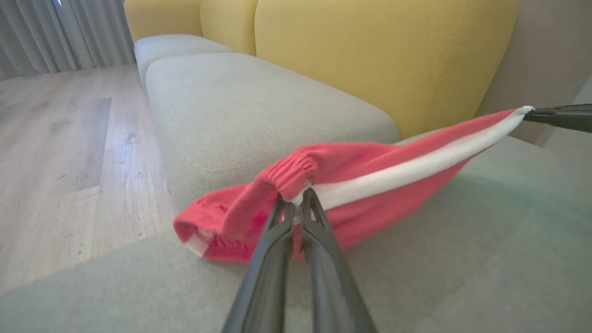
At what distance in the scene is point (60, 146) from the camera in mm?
1051

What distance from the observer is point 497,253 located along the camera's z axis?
0.670ft

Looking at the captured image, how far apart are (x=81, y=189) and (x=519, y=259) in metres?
1.179

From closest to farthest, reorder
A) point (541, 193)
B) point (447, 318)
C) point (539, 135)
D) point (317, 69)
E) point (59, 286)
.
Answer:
point (447, 318) < point (59, 286) < point (541, 193) < point (539, 135) < point (317, 69)

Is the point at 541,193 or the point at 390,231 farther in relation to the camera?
the point at 541,193

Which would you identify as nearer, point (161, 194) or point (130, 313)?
point (130, 313)

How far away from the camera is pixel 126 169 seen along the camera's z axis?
0.916m

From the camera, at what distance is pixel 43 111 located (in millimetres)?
1401

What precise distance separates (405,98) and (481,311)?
1.884ft

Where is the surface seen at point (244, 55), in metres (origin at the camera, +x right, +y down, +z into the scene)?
(-0.262, -0.626, 1.151)

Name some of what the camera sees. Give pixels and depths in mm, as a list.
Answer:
- garment (384, 166): 144 mm

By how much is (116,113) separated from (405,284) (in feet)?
5.822

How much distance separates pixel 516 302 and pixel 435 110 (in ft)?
1.782

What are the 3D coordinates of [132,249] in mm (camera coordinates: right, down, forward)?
(-159, 70, 216)

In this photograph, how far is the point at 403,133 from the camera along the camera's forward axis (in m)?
0.652

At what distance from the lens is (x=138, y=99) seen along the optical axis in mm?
1578

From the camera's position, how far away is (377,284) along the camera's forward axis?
0.592 feet

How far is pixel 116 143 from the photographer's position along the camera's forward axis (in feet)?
3.551
